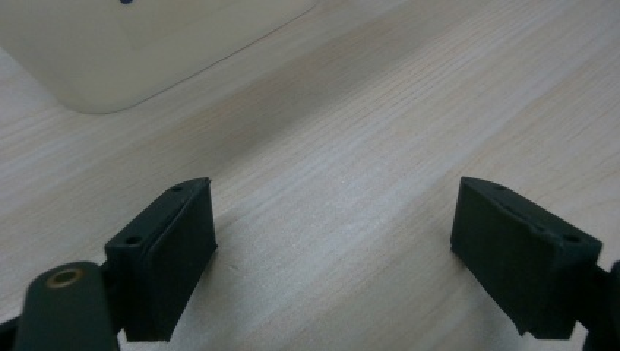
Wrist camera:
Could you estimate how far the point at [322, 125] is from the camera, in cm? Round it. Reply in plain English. The distance from the camera to the point at [322, 125] is 13cm.
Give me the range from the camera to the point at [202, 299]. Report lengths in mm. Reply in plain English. From the viewpoint of this photo, the point at [202, 299] is 97mm away.
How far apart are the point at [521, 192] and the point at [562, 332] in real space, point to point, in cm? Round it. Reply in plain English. The distance separating the point at [521, 192] and the point at [562, 332] is roughly 6cm.
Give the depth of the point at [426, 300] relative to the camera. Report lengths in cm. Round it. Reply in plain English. In camera coordinates, the point at [426, 300] has a depth of 10cm.
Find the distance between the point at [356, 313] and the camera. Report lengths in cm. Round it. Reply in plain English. From where the picture was taken, the point at [356, 313] is about 10cm away.
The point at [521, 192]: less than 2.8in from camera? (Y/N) N
